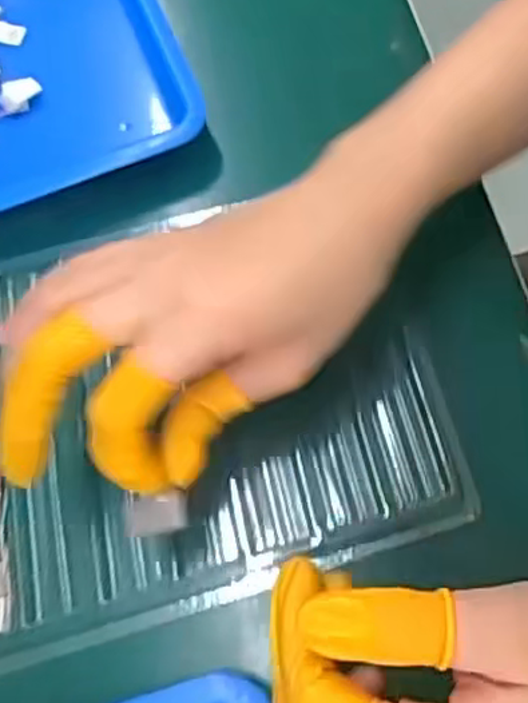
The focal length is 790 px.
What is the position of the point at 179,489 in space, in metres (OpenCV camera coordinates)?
(-0.027, 0.044, 0.289)

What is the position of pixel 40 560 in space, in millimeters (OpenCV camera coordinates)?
(-83, 75, 333)

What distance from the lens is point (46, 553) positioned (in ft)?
1.09

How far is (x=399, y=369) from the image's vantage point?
37.1cm

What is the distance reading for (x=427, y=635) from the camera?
23.3 centimetres

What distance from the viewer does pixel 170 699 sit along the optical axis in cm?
29.7

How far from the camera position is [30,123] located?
40.2 cm

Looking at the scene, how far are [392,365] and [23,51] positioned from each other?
25.8 cm

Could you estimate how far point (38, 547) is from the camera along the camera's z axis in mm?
335

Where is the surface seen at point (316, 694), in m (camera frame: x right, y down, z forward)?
(0.016, 0.091, 0.240)

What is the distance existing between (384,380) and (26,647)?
17.4 cm

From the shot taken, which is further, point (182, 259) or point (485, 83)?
point (485, 83)

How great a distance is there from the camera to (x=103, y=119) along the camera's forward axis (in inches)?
15.83

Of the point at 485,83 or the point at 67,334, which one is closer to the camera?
the point at 67,334

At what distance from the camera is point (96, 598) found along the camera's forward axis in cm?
32.8

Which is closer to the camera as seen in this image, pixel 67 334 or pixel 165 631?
pixel 67 334

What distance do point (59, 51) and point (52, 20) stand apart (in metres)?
0.02

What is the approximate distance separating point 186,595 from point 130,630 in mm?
23

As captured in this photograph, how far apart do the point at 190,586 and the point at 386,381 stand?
11.9 centimetres

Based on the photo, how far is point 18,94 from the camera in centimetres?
40.2
